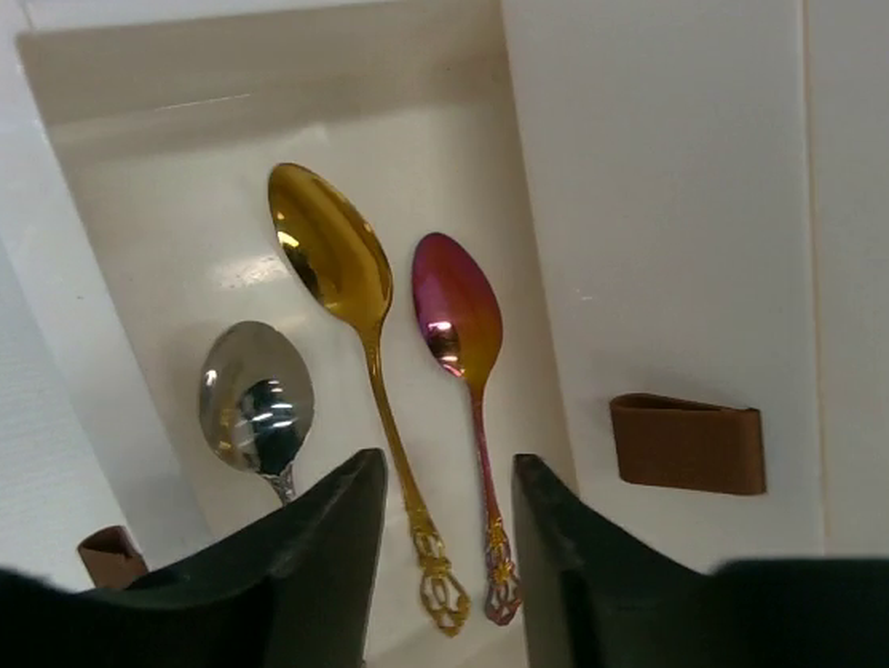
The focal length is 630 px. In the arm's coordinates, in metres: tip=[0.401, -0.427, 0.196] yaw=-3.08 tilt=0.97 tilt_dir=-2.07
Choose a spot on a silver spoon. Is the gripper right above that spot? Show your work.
Silver spoon: pixel (256, 400)
Going straight down, the gripper lands at: (304, 421)
Error right in the image ≈ -0.026 m
Error up in the image ≈ 0.013 m
Image right, in the arm's axes = (cos(yaw), sin(yaw)) = (cos(-3.08), sin(-3.08)) = (-0.998, -0.062)
Image up, in the arm's axes = (-sin(yaw), cos(yaw)) = (0.062, -0.998)
Move = error right · image right + error up · image up = -0.026 · (-0.998, -0.062) + 0.013 · (0.062, -0.998) = (0.027, -0.011) m
New position = tip + move = (0.401, -0.427) + (0.027, -0.011) = (0.428, -0.438) m
Distance to move = √(0.027² + (-0.011)²) = 0.029 m
Lined up (within 0.02 m)? 0.029 ≥ 0.02, so no
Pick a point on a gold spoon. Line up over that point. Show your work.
Gold spoon: pixel (334, 248)
Going straight down, the gripper lands at: (304, 421)
Error right in the image ≈ 0.006 m
Error up in the image ≈ 0.059 m
Image right, in the arm's axes = (cos(yaw), sin(yaw)) = (cos(-3.08), sin(-3.08)) = (-0.998, -0.062)
Image up, in the arm's axes = (-sin(yaw), cos(yaw)) = (0.062, -0.998)
Move = error right · image right + error up · image up = 0.006 · (-0.998, -0.062) + 0.059 · (0.062, -0.998) = (-0.002, -0.059) m
New position = tip + move = (0.401, -0.427) + (-0.002, -0.059) = (0.399, -0.486) m
Distance to move = √((-0.002)² + (-0.059)²) = 0.059 m
Already lined up (within 0.02 m)? 0.059 ≥ 0.02, so no
